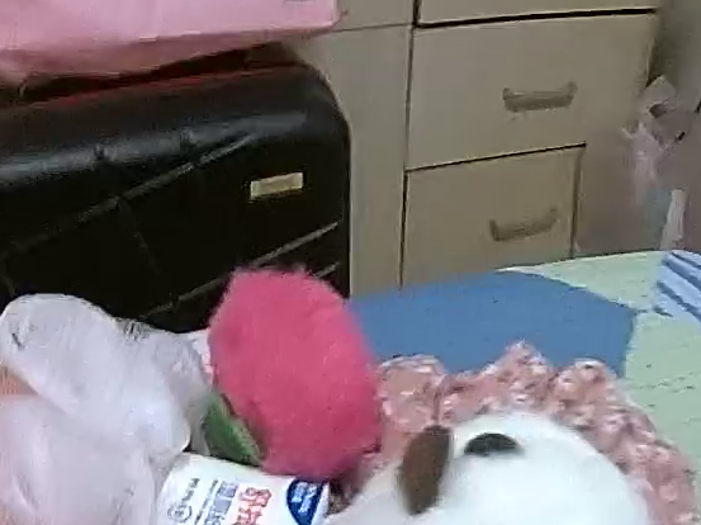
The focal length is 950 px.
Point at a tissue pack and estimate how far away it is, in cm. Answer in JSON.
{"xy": [249, 507], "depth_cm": 21.8}
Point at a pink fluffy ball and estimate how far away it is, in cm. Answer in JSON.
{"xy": [295, 379], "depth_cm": 22.5}
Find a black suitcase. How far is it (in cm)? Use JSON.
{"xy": [150, 183], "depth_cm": 70.9}
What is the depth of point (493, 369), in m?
0.24
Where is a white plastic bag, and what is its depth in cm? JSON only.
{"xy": [80, 436], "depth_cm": 19.3}
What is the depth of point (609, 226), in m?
1.20
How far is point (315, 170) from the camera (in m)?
0.77
